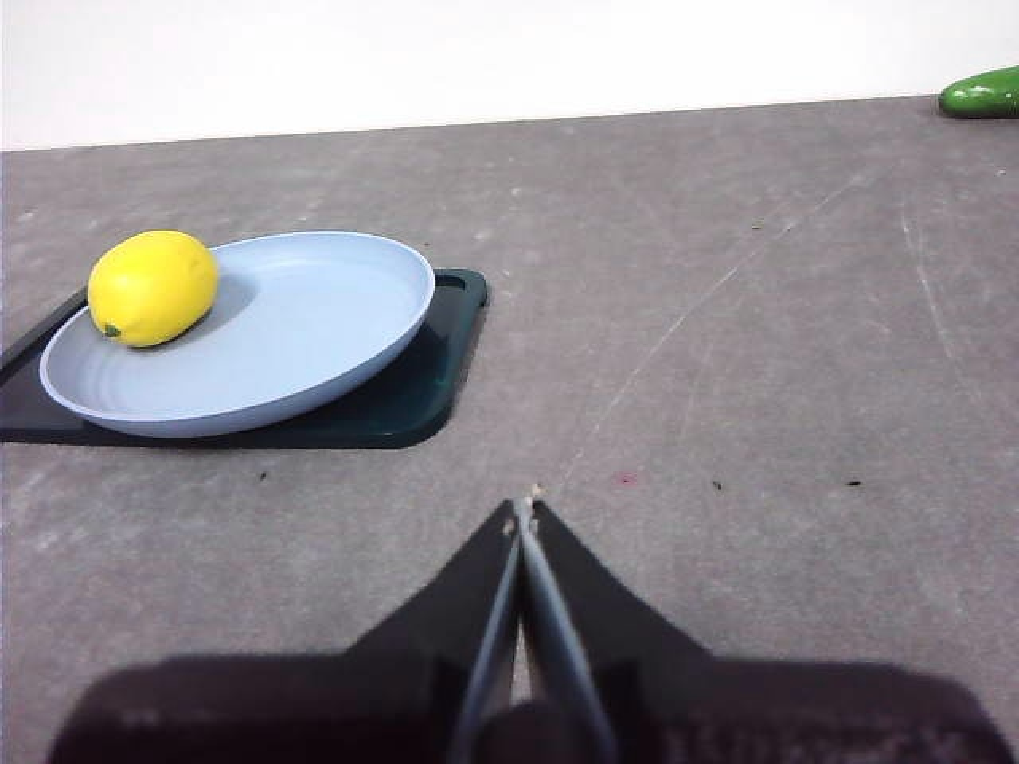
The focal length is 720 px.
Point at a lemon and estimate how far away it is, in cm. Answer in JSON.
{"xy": [153, 282], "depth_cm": 37.7}
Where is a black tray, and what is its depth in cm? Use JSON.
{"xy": [402, 406], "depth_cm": 34.4}
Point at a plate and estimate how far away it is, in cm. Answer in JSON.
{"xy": [316, 309], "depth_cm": 42.0}
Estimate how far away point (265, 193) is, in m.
0.623
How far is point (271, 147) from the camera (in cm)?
73.0
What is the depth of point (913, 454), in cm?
29.6
